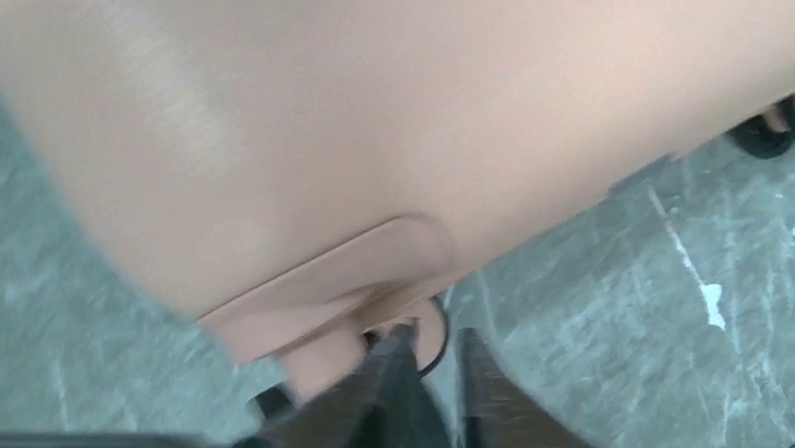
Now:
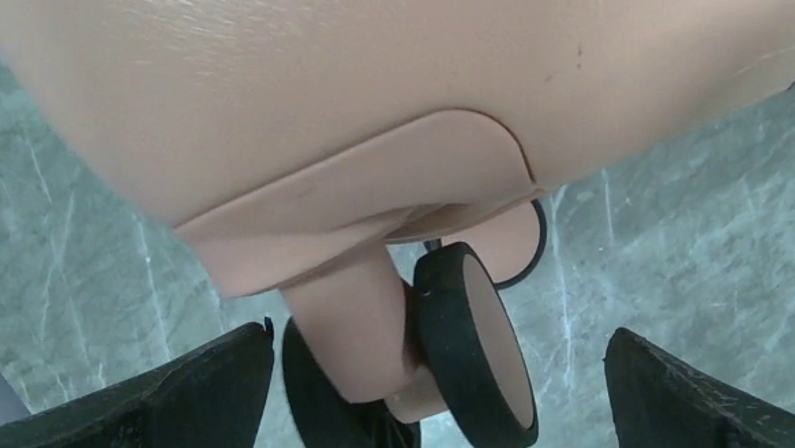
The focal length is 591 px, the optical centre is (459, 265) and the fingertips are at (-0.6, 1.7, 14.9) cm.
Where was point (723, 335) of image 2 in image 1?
[594, 404]
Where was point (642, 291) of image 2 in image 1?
[524, 373]
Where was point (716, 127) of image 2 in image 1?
[563, 234]
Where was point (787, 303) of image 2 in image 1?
[639, 371]
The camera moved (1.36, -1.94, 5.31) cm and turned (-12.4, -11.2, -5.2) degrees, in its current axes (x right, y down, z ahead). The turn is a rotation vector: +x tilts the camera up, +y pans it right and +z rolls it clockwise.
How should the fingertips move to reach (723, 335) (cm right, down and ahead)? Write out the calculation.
Same point in image 1: (594, 404)
Lens distortion: small
Corrected for the turn = (594, 404) rotated by (12.4, 11.2, 5.2) degrees = (709, 295)
Shift in y = 295 - 335 = -40 px
Pixels from centre = 295 - 265 = 30 px
Depth = (focal length × move down - pixels from centre × move ahead) / shift = (591 × (-1.94) - 30 × 5.31) / (-40) = (-1146.54 - 159.3) / (-40) = -1305.84 / (-40) = 32.6 cm
Right of the camera = (x - centre x) × depth / focal length = (723 - 459) × 32.6 / 591 = 14.6 cm
Down from the camera = (y - centre y) × depth / focal length = (335 - 265) × 32.6 / 591 = 3.9 cm
Offset = (right, down, depth) - fingertips = (14.6, 3.9, 32.6) - (-0.6, 1.7, 14.9) = (15.2, 2.2, 17.7) cm
Between the fingers? no
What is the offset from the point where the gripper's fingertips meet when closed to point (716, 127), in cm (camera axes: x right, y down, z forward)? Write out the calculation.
Same point in image 1: (563, 234)
Lens distortion: small, but the shift is too small to rely on once the turn is undone
Estimated depth ≈ 30.3 cm
Right of the camera = (x - centre x) × depth / focal length = (716 - 459) × 30.3 / 591 = 13.2 cm
Down from the camera = (y - centre y) × depth / focal length = (127 - 265) × 30.3 / 591 = -7.1 cm
Offset = (right, down, depth) - fingertips = (13.2, -7.1, 30.3) - (-0.6, 1.7, 14.9) = (13.8, -8.8, 15.4) cm
Between the fingers? no
